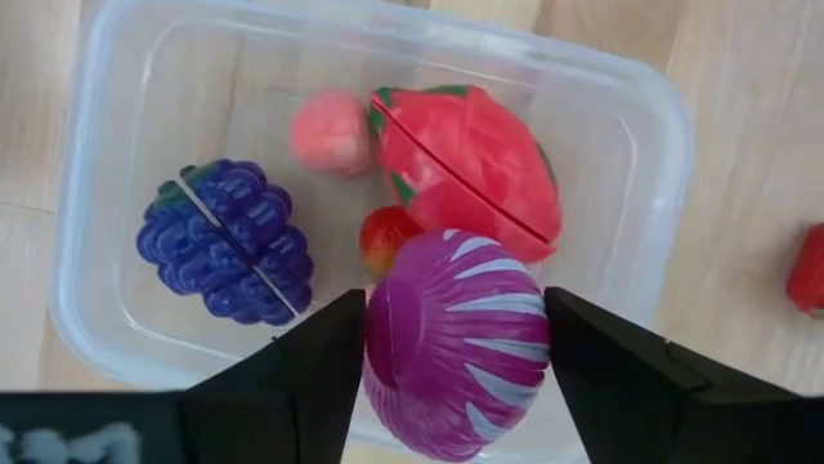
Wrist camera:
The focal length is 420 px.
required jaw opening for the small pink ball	2.7 cm
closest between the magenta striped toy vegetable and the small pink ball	The magenta striped toy vegetable
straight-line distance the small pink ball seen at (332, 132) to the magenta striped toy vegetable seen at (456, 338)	8.0 cm
